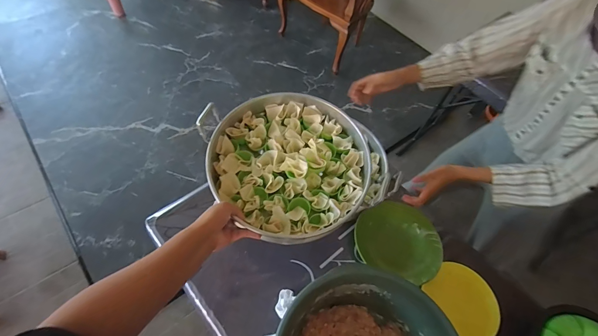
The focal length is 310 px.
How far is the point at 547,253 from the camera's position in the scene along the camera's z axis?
149.9cm

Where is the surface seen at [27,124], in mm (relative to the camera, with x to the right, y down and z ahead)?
(-1546, -247, 1754)

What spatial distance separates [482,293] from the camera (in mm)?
713

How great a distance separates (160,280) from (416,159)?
1.701m

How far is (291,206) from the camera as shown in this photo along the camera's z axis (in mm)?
658

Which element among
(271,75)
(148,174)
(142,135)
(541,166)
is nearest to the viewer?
(541,166)

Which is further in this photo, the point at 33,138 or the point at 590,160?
the point at 33,138

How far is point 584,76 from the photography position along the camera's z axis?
641 millimetres

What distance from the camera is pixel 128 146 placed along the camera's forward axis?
176.3cm

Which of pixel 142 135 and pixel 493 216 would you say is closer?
pixel 493 216

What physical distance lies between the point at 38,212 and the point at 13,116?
2.301 ft

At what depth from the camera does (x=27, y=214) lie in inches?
59.81

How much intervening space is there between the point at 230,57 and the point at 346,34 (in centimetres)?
87.5

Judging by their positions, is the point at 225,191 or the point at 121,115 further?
the point at 121,115

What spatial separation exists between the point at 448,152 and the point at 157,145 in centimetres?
150.8

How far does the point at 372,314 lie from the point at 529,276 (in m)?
1.311

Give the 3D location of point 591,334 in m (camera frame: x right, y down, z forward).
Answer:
(0.602, 0.343, 0.634)

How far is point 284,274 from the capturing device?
0.743 metres

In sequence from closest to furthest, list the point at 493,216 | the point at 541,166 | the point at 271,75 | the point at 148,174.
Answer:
the point at 541,166
the point at 493,216
the point at 148,174
the point at 271,75

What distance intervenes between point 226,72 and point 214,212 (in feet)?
6.158

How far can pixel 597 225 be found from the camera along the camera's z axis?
1.368m

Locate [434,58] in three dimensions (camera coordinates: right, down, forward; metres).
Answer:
(0.360, -0.291, 0.817)

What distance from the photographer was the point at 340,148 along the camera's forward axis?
718 mm
